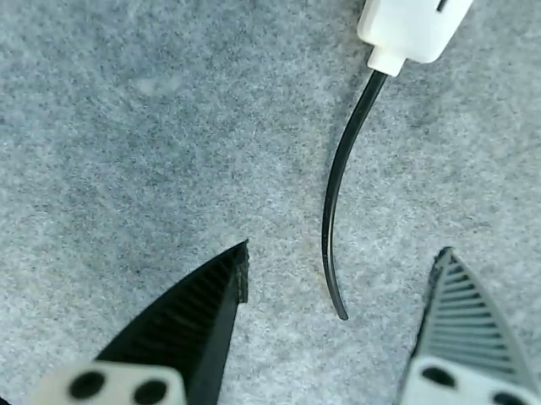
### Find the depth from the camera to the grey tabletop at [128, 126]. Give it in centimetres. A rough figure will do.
Around 19 cm

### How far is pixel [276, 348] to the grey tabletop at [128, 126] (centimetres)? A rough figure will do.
Around 15 cm

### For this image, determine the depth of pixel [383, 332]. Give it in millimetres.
Around 217 mm

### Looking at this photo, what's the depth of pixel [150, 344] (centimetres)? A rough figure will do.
Around 9 cm

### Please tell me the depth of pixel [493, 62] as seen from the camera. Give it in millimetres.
Around 172 mm

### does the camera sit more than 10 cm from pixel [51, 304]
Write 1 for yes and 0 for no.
1

